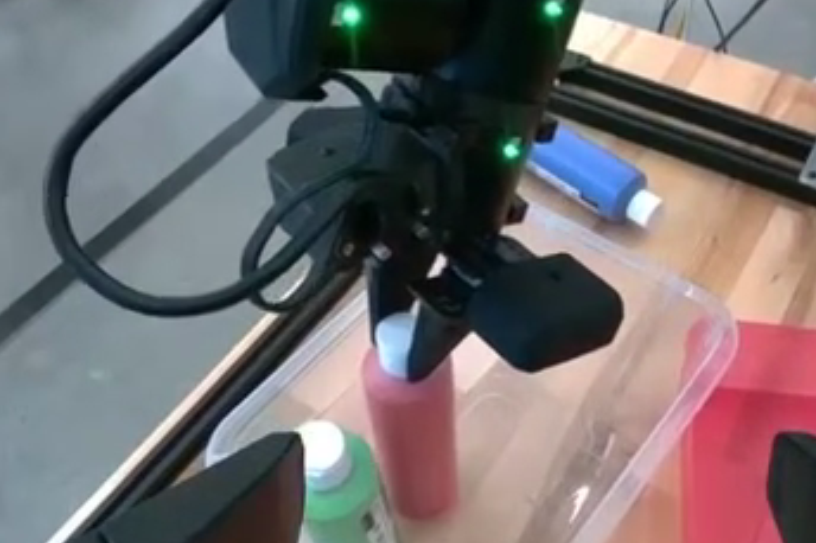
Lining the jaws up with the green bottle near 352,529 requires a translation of 7.1 cm left and 17.2 cm down.
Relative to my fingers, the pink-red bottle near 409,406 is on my left.
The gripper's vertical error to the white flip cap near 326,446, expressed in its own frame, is 12.1 cm down.
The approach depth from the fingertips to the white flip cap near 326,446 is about 22.4 cm.
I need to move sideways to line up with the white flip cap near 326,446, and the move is 7.9 cm left.
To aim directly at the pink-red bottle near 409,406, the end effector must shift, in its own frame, down.
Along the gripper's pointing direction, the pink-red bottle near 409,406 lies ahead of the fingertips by 26.7 cm.
